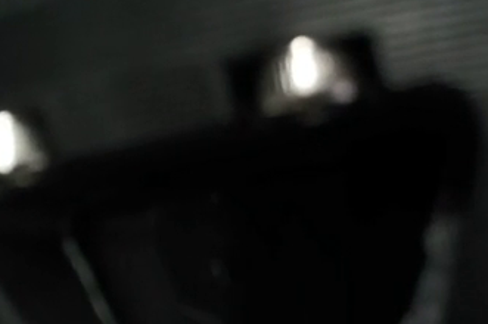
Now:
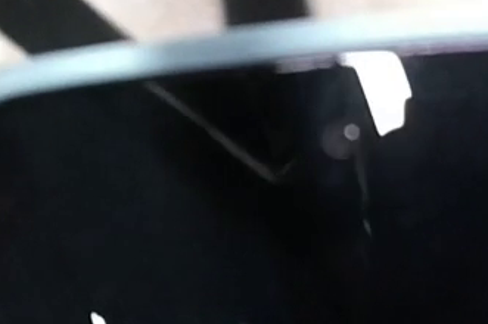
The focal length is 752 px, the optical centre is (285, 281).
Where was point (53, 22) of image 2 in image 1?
moved
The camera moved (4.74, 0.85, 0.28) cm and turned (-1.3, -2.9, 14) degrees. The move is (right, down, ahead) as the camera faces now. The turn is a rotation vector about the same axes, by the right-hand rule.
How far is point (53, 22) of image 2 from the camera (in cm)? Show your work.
In image 1: it moved, so can't triangulate
Depth by eye ~ 10.3 cm
